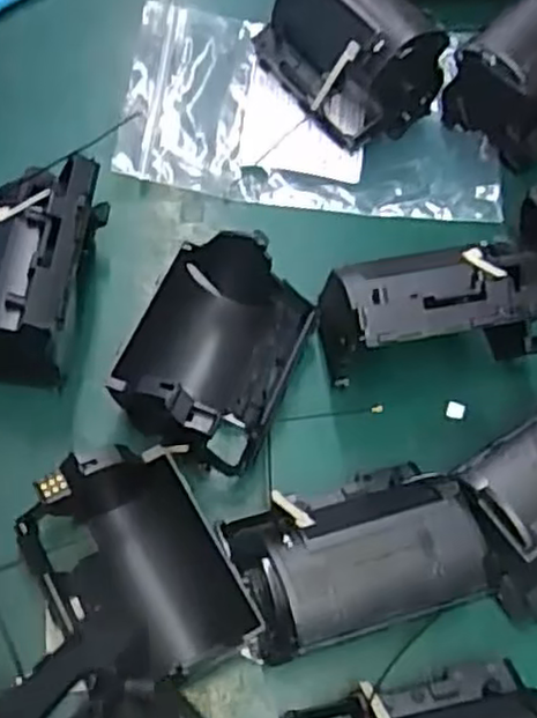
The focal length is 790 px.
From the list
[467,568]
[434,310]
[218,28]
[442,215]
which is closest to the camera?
[467,568]

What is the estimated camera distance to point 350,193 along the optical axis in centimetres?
33.0

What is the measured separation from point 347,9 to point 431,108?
54 mm

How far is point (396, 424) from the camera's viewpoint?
28.5 centimetres

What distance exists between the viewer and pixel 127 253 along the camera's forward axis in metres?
0.312

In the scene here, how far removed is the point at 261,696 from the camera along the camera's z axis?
231 millimetres

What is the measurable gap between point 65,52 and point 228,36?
2.90 inches

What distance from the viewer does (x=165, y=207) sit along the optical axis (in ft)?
1.056

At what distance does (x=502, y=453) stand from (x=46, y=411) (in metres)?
0.155

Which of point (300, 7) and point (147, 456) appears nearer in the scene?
point (147, 456)

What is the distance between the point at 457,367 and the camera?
11.54 inches

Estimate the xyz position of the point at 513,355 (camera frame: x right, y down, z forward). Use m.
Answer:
(0.087, 0.000, 0.296)

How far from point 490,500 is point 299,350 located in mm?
86

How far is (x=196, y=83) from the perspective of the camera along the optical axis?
350mm

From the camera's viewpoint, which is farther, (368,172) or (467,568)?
(368,172)

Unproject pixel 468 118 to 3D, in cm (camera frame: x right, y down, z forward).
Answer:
(8.0, -9.7, 34.2)

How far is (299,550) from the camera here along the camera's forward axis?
218 millimetres

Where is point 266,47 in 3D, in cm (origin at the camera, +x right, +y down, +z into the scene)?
(-0.2, -13.3, 35.2)

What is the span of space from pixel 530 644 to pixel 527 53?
214mm

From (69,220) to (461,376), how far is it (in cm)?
14.8

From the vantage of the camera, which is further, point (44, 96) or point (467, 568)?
point (44, 96)

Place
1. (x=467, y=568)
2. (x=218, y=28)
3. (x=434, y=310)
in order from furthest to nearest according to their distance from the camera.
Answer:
(x=218, y=28), (x=434, y=310), (x=467, y=568)

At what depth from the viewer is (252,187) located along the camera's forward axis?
32.6 centimetres
